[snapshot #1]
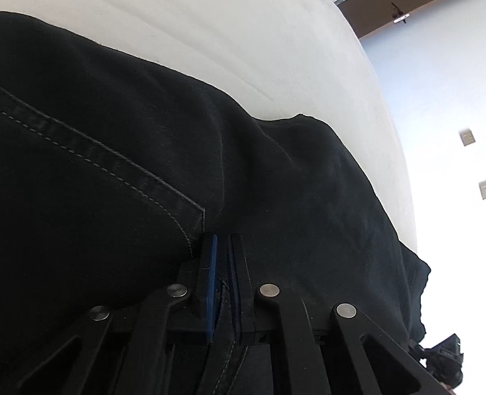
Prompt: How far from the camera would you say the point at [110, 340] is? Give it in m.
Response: 0.06

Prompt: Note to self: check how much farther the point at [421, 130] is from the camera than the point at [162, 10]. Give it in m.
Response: 1.38

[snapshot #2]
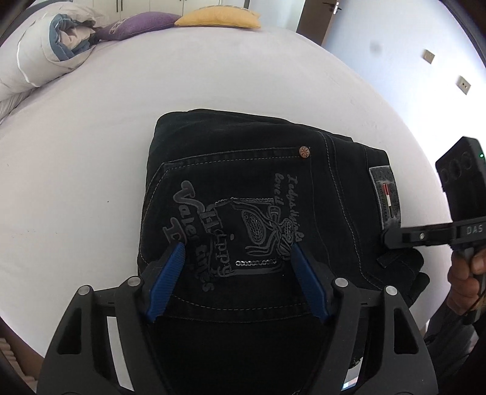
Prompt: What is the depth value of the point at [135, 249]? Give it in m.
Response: 0.13

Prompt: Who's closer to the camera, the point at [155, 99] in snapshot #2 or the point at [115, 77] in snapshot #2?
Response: point at [155, 99] in snapshot #2

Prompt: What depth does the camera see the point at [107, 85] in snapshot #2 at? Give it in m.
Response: 0.26

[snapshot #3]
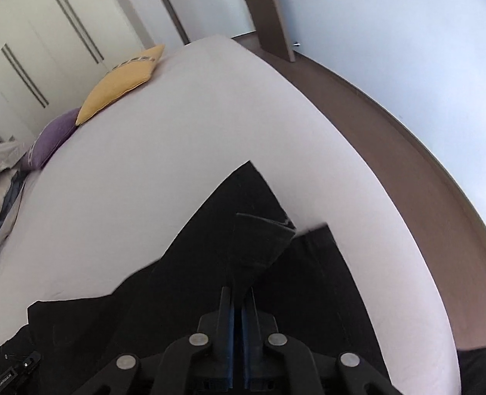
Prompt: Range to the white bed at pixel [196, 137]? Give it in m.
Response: 0.42

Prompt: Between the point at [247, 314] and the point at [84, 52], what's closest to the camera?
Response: point at [247, 314]

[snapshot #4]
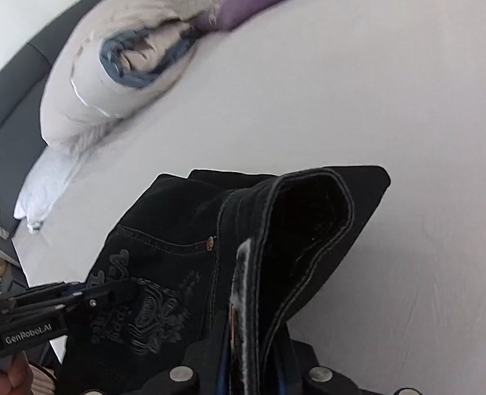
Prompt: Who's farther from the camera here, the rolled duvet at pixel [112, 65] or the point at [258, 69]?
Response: rolled duvet at pixel [112, 65]

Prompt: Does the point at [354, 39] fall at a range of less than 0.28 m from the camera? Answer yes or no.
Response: No.

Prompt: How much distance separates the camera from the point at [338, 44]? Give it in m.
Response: 0.43

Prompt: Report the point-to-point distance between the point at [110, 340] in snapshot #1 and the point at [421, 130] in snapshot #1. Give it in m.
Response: 2.12

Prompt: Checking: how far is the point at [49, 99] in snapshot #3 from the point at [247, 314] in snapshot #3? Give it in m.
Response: 2.74

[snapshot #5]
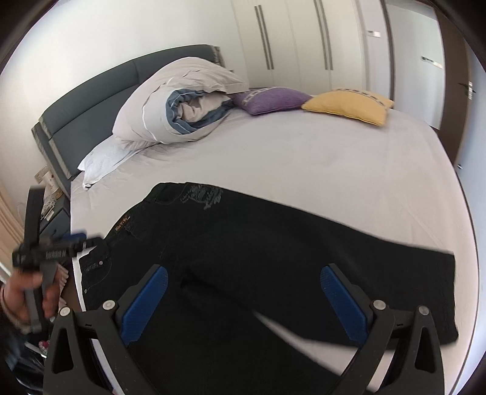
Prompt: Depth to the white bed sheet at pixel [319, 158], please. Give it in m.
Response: 0.51

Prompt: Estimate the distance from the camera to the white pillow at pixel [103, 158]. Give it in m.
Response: 0.79

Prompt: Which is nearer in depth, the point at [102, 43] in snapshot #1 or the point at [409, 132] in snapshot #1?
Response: point at [102, 43] in snapshot #1

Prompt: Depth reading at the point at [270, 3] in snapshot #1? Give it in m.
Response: 0.32

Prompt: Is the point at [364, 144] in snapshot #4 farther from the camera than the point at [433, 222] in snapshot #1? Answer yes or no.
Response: No.

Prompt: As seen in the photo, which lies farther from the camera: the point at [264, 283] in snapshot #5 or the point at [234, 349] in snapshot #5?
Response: point at [264, 283] in snapshot #5

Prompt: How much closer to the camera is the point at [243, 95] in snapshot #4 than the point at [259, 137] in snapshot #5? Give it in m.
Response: 0.18

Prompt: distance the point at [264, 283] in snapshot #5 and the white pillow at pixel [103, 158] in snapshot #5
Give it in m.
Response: 1.03

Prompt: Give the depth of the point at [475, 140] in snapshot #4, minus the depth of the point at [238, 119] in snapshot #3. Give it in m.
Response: -0.22

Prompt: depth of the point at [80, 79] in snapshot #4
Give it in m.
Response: 0.67

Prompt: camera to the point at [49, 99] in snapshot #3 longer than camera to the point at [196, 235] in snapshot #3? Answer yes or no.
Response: Yes.

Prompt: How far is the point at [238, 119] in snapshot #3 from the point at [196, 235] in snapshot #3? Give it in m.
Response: 0.25

